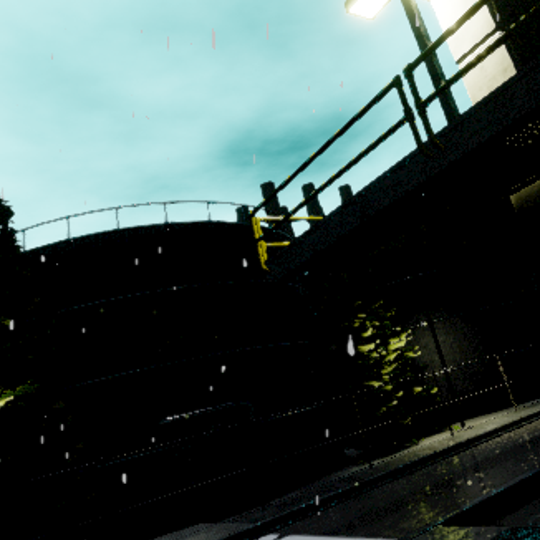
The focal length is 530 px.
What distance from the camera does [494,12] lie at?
7.62 m

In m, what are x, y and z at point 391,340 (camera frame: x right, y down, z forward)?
(7.44, 4.00, 31.98)

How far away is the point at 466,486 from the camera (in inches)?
602

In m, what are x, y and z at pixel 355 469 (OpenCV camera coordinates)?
(4.00, 8.66, 24.97)

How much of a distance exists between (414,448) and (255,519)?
9.83 meters

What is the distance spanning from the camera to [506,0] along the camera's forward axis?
7.58 meters

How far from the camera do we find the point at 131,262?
24285 mm

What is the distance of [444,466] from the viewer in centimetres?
1956

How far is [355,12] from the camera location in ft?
32.2

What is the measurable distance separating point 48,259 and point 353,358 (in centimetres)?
1562

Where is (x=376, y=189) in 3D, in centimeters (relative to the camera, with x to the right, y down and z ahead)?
(133, -101, 630)

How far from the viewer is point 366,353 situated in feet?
94.6

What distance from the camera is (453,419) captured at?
107 ft

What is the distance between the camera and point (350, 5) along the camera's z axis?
31.5ft
